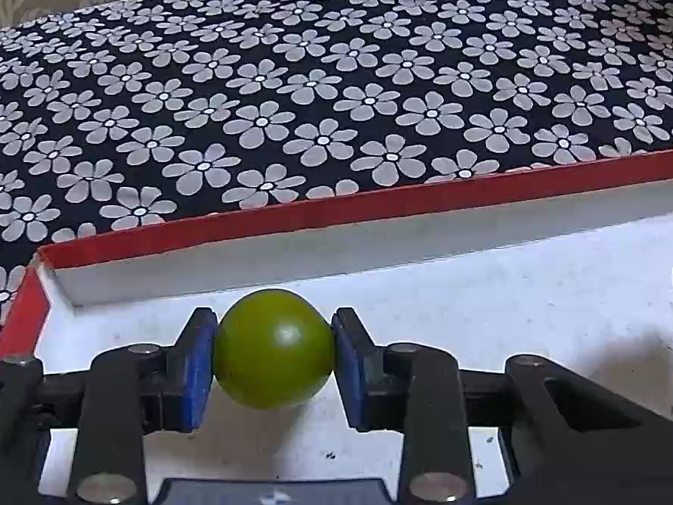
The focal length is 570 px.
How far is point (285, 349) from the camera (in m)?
0.134
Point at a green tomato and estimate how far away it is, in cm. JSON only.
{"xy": [272, 356], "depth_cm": 13.3}
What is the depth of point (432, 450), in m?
0.068
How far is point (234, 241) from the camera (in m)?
0.206
